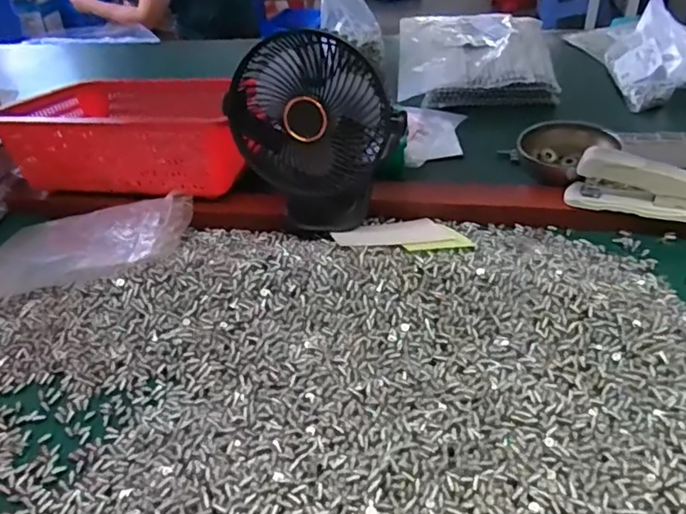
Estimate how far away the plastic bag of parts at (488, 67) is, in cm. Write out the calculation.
Opposite edges: (398, 62), (551, 58)
True size ≈ 24.5 cm
Size in pixels = √((551 - 398)² + (62 - 58)²) = 153 px
Focal length ≈ 590 px
Distance = focal length × true size / size in pixels = 590 × 24.5 / 153 = 94.5 cm
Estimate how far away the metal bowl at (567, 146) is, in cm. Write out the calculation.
Opposite edges: (516, 148), (621, 148)
True size ≈ 11.9 cm
Size in pixels = 621 - 516 = 105 px
Distance = focal length × true size / size in pixels = 590 × 11.9 / 105 = 66.9 cm
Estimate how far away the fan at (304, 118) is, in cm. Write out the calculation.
Opposite edges: (241, 59), (364, 220)
True size ≈ 19.3 cm
Size in pixels = √((364 - 241)² + (220 - 59)²) = 203 px
Distance = focal length × true size / size in pixels = 590 × 19.3 / 203 = 56.1 cm
